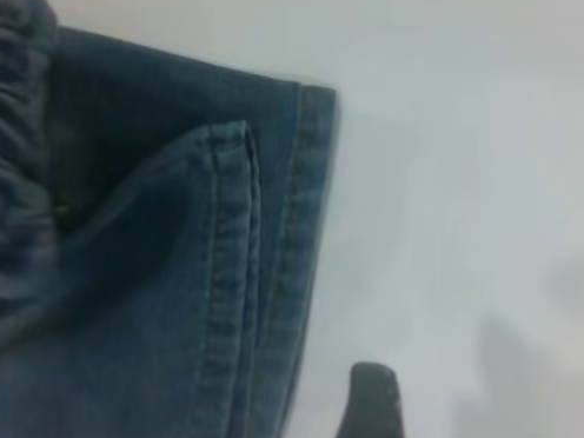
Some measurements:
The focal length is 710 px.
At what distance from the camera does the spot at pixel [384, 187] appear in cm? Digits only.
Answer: 35.3
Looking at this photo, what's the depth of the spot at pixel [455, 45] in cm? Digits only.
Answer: 35.4
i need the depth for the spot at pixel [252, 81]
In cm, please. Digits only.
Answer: 37.3
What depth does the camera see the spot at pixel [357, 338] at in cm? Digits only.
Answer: 34.5
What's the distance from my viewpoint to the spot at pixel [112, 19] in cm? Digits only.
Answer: 40.1
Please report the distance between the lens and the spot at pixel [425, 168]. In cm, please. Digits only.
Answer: 35.0
